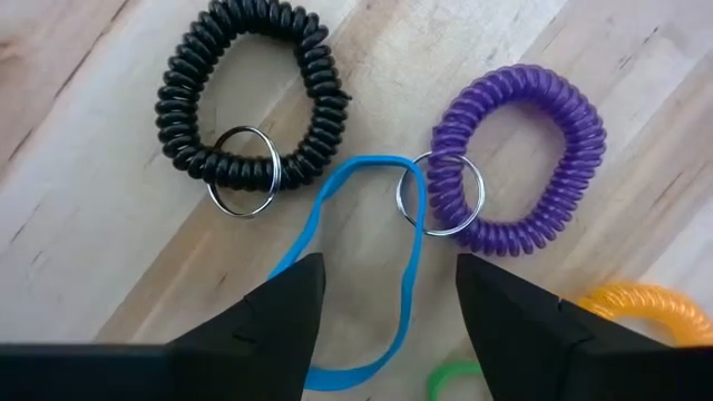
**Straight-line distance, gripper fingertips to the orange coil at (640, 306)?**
77 millimetres.

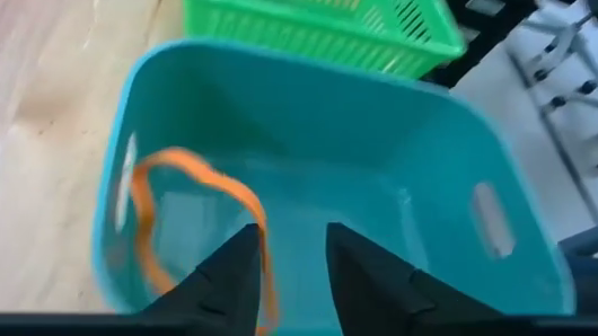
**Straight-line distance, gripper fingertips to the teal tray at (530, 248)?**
90 millimetres.

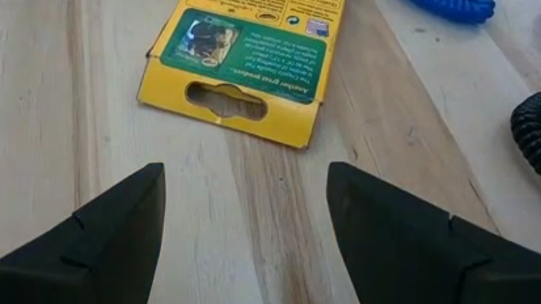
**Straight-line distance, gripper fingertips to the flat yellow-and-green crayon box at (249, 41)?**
79 millimetres.

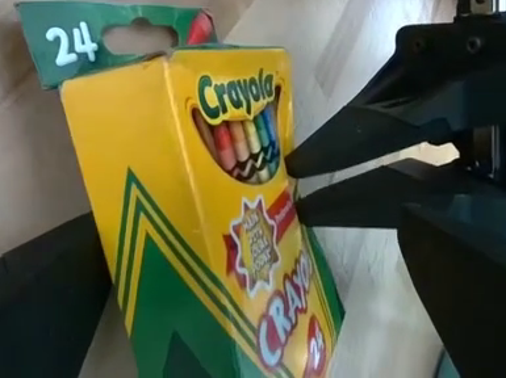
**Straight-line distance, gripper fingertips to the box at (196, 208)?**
34 millimetres.

